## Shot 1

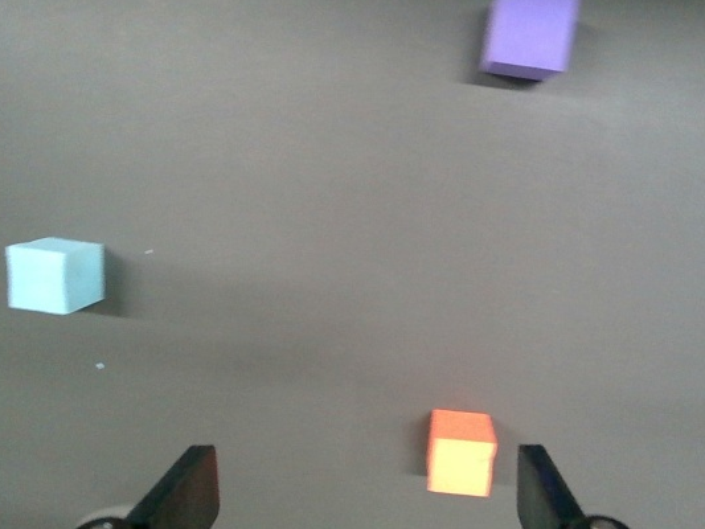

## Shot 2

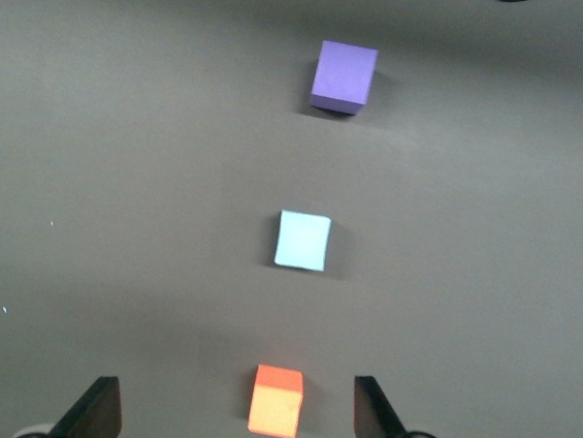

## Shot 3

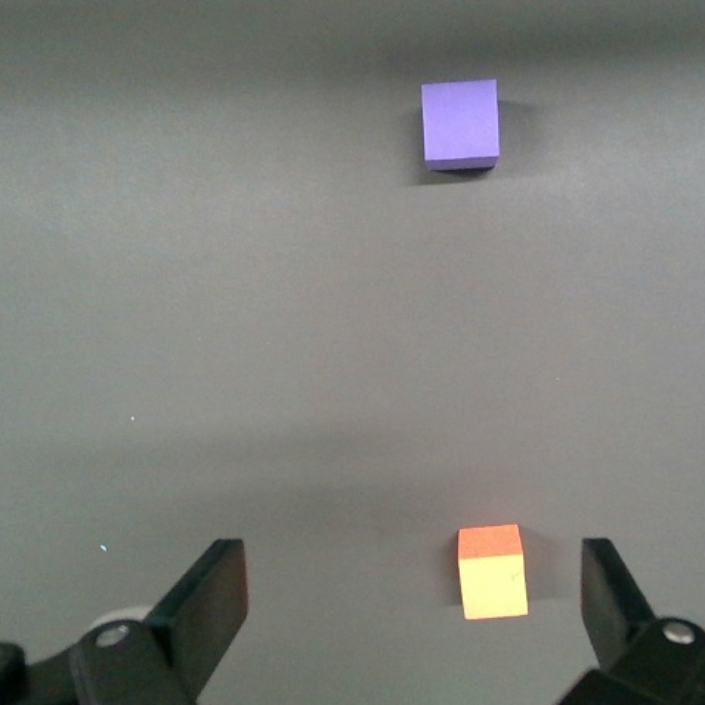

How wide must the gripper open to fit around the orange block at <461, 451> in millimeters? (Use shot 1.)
Approximately 70 mm
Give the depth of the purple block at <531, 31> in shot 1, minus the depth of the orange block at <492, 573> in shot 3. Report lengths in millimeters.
-109 mm
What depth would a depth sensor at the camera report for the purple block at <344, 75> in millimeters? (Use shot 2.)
Approximately 449 mm
